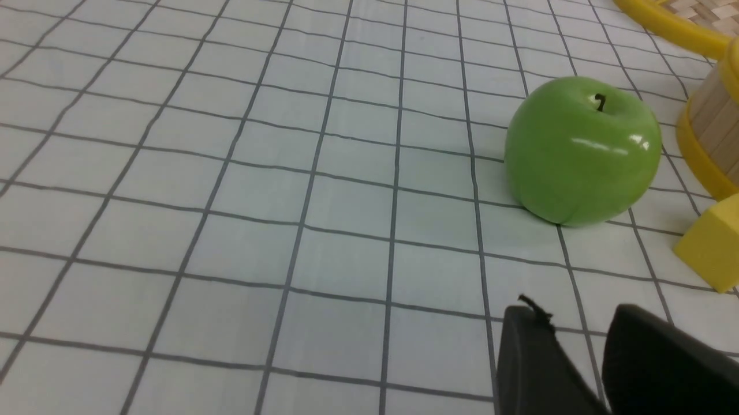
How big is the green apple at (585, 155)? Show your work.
Physical span ≈ 7.8 cm
Edges: (509, 125), (650, 181)
Span in the image = √((650 − 509)² + (181 − 125)²) = 152 px
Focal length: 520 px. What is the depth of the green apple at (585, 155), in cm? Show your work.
Distance = focal length × physical span ÷ span in the image = 520 × 7.8 ÷ 152 = 26.7 cm
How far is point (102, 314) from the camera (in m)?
0.218
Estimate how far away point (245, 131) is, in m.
0.317
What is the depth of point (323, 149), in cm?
31.6
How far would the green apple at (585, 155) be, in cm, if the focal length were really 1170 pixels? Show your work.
Distance = focal length × physical span ÷ span in the image = 1170 × 7.8 ÷ 152 = 60.0 cm
